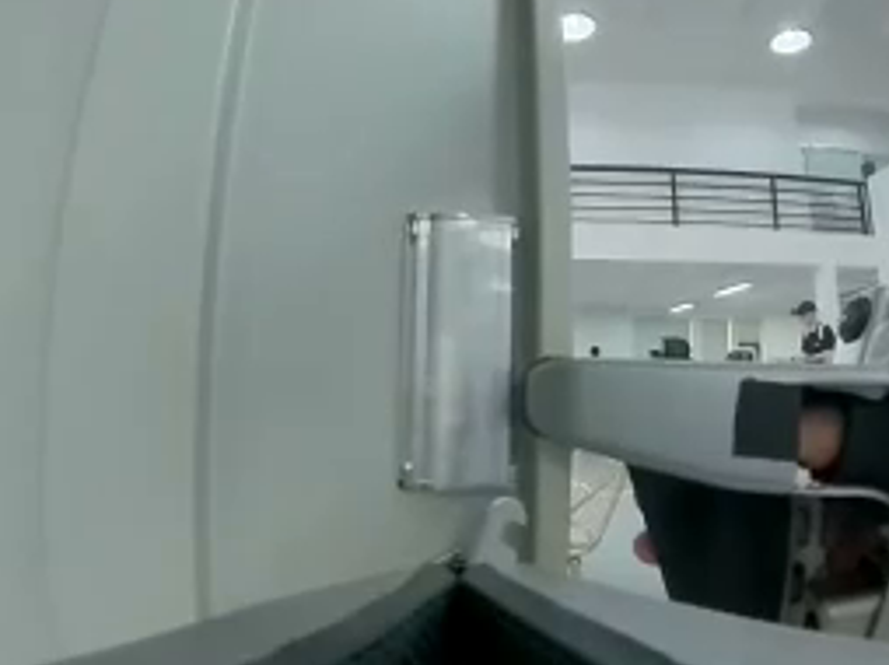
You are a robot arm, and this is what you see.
How long is the latch plate in reality?
A: 5 cm
B: 19 cm
C: 10 cm
C
Is the breadth of the latch plate smaller than 7 cm?
A: No
B: Yes
B
How far away does the latch plate sit from the point where this was shot?
A: 9 cm
B: 18 cm
B
